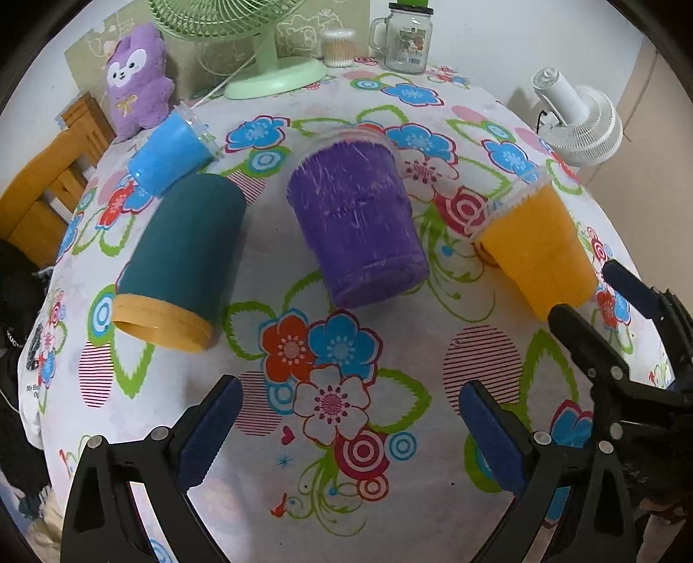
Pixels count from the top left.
Prompt: From the camera, how far is the spot at x=225, y=470?
Response: 11.9 cm

Prompt: Estimate the camera's range to the spot at x=405, y=350.
Response: 14.8 cm

Prompt: How far is the spot at x=401, y=388 beyond the spot at x=461, y=406 as seen from the camera?
Response: 3.2 cm

Prompt: How far is the spot at x=427, y=202 from where the picture was taken?
Response: 19.2 cm

Prompt: Give me the depth of the spot at x=297, y=316.
Response: 15.6 cm

